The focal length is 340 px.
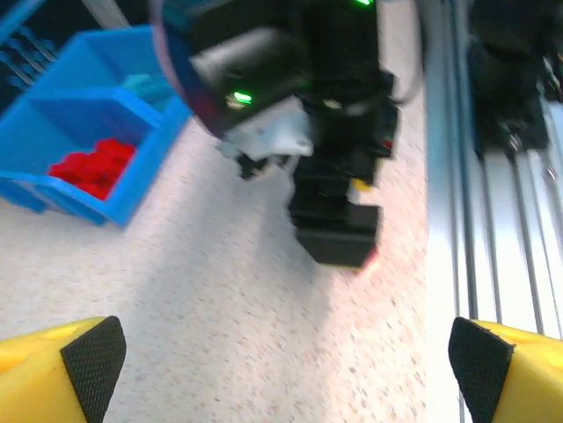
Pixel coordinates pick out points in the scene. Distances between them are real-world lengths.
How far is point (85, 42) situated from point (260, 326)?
1.869ft

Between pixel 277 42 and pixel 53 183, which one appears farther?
pixel 53 183

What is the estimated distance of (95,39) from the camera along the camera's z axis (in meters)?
0.584

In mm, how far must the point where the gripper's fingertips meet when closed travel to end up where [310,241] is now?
158

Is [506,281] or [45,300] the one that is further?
[45,300]

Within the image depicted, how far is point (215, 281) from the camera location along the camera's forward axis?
0.391 meters

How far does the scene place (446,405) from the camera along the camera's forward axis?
0.898ft

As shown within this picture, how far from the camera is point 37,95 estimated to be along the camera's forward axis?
515 mm

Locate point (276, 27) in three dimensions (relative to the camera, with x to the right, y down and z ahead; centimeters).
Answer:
(-0.2, -9.1, 17.0)

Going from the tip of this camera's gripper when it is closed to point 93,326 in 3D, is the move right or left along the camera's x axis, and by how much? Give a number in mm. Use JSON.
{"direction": "left", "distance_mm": 46}

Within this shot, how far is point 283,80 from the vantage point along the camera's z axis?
0.180m

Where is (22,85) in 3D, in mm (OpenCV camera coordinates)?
(-492, -237, 643)

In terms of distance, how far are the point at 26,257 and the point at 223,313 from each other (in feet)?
1.105

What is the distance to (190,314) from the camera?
0.378 metres

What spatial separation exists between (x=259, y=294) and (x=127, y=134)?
32.8cm

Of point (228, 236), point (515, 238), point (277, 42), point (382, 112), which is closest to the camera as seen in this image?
point (277, 42)

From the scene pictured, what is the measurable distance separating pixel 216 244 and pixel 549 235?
346mm

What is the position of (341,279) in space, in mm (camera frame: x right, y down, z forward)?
(62, 71, 353)

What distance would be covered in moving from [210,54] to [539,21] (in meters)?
0.317

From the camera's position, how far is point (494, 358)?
2.93 inches

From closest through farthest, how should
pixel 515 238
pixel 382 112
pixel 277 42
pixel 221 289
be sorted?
1. pixel 277 42
2. pixel 382 112
3. pixel 515 238
4. pixel 221 289

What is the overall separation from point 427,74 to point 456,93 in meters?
0.054

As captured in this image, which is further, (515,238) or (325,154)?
(515,238)

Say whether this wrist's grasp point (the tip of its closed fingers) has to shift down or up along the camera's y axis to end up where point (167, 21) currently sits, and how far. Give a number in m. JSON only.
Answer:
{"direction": "up", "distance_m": 0.123}

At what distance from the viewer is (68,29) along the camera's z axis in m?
0.723

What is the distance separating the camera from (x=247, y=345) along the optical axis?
1.127ft

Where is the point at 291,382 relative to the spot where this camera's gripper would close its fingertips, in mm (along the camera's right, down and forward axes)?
(8, 123, 221)
